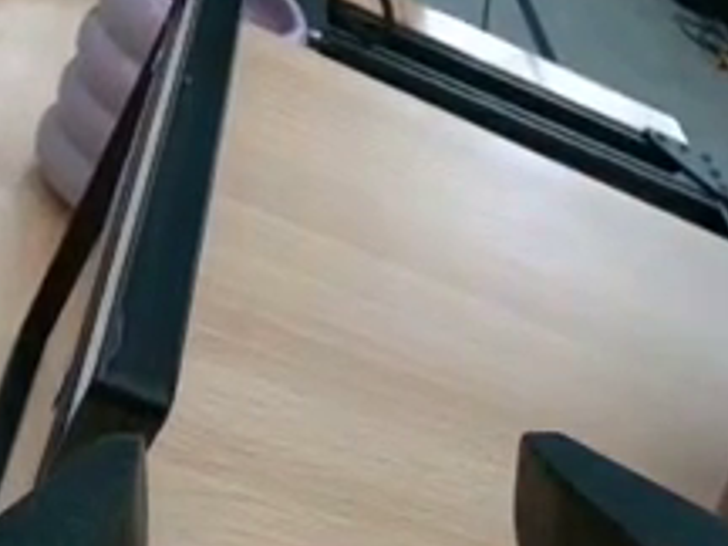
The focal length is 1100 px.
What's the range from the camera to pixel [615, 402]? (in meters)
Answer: The camera is 0.255 m from pixel [615, 402].
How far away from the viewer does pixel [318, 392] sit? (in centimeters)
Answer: The camera is 20.7 cm from pixel [318, 392].
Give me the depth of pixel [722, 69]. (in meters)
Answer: Estimated at 4.121 m.
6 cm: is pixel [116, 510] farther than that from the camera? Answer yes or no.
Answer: Yes
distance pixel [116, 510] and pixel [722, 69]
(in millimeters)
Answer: Estimated: 4308 mm.
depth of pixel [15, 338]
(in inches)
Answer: Roughly 15.1 in.
